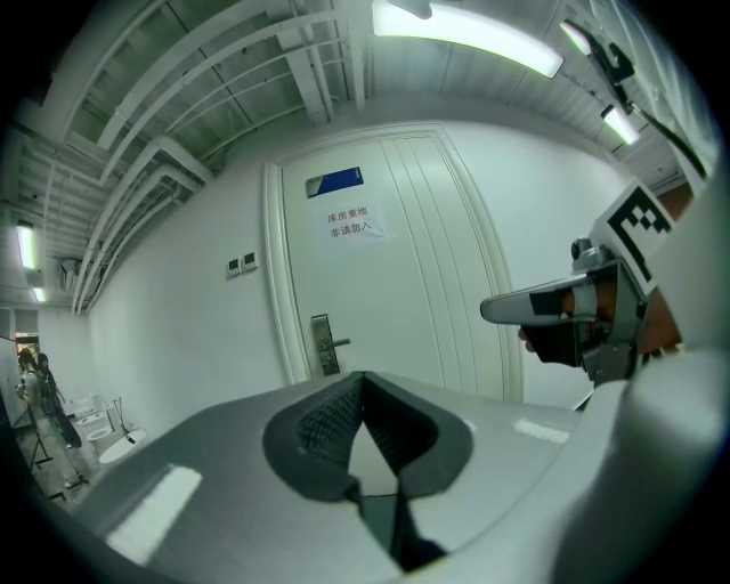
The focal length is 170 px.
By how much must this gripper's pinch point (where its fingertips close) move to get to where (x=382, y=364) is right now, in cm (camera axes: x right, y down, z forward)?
(7.1, 25.2, 57.1)

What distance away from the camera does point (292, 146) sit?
32.26 inches

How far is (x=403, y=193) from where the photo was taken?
73.8 cm

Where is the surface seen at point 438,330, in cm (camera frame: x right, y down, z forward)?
(31.2, 16.3, 67.6)

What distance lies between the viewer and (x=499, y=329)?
651 mm

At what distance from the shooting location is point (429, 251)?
70.7 centimetres

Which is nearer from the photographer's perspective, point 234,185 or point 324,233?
point 324,233

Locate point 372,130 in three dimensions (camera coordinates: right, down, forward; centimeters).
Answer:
(5.0, -93.0, 78.1)

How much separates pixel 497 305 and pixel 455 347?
0.645 metres

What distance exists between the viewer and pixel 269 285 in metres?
0.751

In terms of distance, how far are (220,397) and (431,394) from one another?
1.215 meters

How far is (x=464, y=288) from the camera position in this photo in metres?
0.681

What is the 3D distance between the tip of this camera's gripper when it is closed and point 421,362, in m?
0.653

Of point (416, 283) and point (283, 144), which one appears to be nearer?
point (416, 283)

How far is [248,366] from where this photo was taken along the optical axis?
72.7cm

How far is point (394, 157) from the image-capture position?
76.0 cm

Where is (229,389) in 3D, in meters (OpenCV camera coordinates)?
(-0.732, 0.540, 0.726)

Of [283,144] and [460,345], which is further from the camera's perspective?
[283,144]

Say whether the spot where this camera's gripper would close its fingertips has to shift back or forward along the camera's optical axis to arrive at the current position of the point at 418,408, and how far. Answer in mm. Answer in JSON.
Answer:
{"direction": "back", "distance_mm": 48}

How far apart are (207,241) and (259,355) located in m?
0.773

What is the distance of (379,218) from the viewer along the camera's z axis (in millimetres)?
735

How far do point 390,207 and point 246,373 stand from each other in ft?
3.522

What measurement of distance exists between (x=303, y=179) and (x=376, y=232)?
1.634 feet

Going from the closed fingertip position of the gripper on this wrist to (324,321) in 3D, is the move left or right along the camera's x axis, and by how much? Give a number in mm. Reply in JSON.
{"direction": "left", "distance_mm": 173}

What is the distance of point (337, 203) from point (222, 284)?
0.738m
